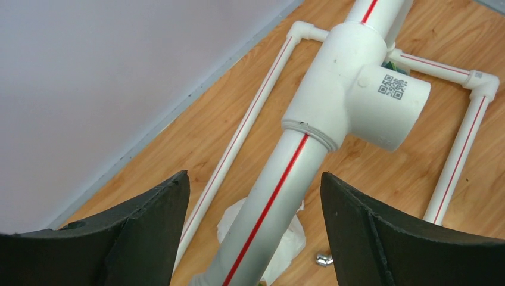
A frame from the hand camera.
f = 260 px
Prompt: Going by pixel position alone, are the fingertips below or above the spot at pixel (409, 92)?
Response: below

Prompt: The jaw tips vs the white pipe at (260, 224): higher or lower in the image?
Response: higher

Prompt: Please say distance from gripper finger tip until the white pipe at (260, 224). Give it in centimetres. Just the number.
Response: 3.7

